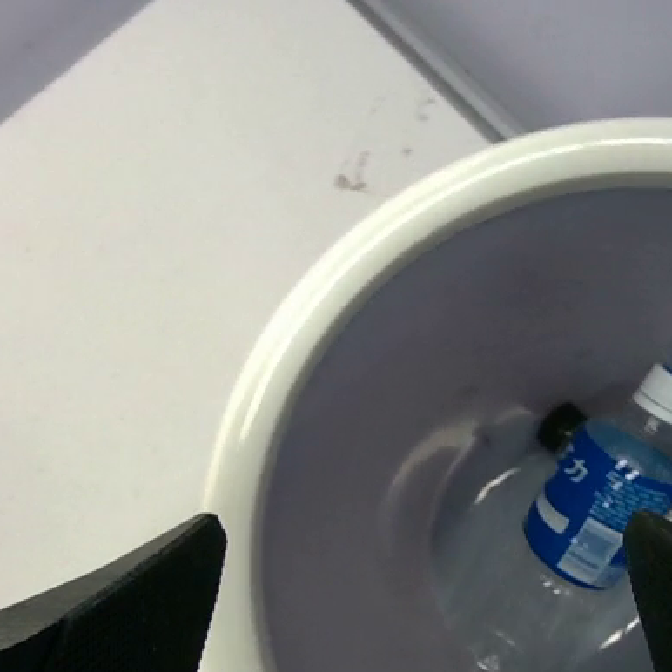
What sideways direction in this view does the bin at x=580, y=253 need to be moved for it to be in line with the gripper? left
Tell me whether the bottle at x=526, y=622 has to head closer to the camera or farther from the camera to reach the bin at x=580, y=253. closer
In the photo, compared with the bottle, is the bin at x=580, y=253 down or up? up
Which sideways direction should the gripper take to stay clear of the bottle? left
